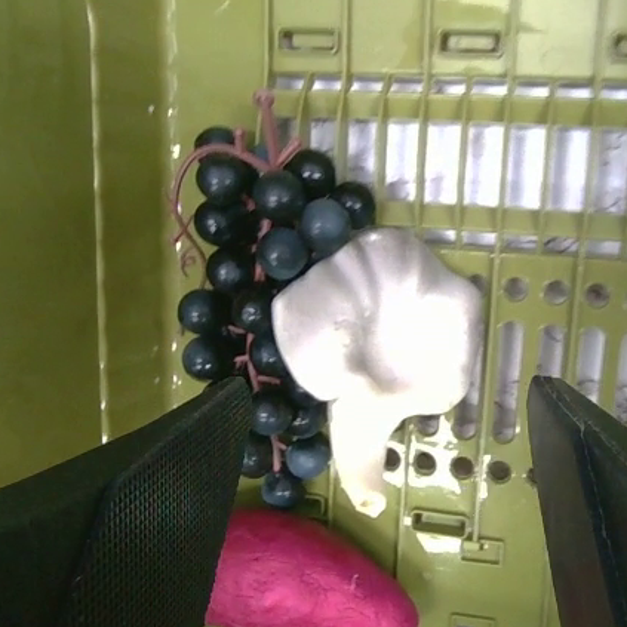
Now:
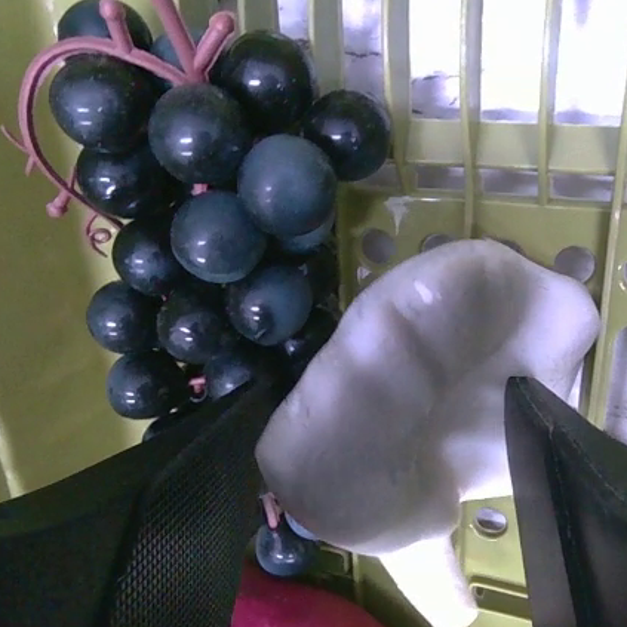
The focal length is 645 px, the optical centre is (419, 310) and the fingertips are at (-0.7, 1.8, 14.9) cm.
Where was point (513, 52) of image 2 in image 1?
[441, 171]
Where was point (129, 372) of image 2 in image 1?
[201, 346]
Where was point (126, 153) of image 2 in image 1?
[228, 207]
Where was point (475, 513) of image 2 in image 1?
[412, 452]
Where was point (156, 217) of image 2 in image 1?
[237, 246]
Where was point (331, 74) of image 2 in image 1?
[341, 176]
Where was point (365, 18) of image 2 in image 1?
[357, 150]
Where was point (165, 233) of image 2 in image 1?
[246, 252]
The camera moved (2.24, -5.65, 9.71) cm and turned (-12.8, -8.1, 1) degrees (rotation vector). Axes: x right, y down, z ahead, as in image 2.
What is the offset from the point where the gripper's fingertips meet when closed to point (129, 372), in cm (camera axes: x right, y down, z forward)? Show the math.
In image 1: (201, 346)
Lens distortion: small
Without the rotation = (201, 346) rotated by (12.8, 8.1, -1) degrees = (296, 205)
Parallax in x = 296 - 129 = 167 px
Pixels from centre = 296 - 419 = -123 px
Depth = (focal length * move right - pixels from centre * move ahead) / parallax = (645 * 2.24 - (-123) * 9.71) / 167 = (1444.8 - (-1194.33)) / 167 = 2639.13 / 167 = 15.8 cm
Right of the camera = (x - centre x) * depth / focal length = (129 - 419) * 15.8 / 645 = -7.1 cm
Down from the camera = (y - centre y) * depth / focal length = (372 - 310) * 15.8 / 645 = 1.5 cm
From the fingertips = (right, down, depth) - fingertips = (-7.1, 1.5, 15.8) - (-0.7, 1.8, 14.9) = (-6.4, -0.3, 0.9) cm
Would the fingertips close on that exact spot? no
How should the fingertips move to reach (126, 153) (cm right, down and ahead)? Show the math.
In image 1: (228, 207)
Lens distortion: small
Without the rotation = (228, 207) rotated by (12.8, 8.1, -1) degrees = (312, 60)
Parallax in x = 312 - 126 = 186 px
Pixels from centre = 312 - 419 = -107 px
Depth = (focal length * move right - pixels from centre * move ahead) / parallax = (645 * 2.24 - (-107) * 9.71) / 186 = (1444.8 - (-1038.97)) / 186 = 2483.77 / 186 = 13.4 cm
Right of the camera = (x - centre x) * depth / focal length = (126 - 419) * 13.4 / 645 = -6.1 cm
Down from the camera = (y - centre y) * depth / focal length = (153 - 310) * 13.4 / 645 = -3.3 cm
From the fingertips = (right, down, depth) - fingertips = (-6.1, -3.3, 13.4) - (-0.7, 1.8, 14.9) = (-5.4, -5.1, -1.5) cm
Would the fingertips close on that exact spot? no
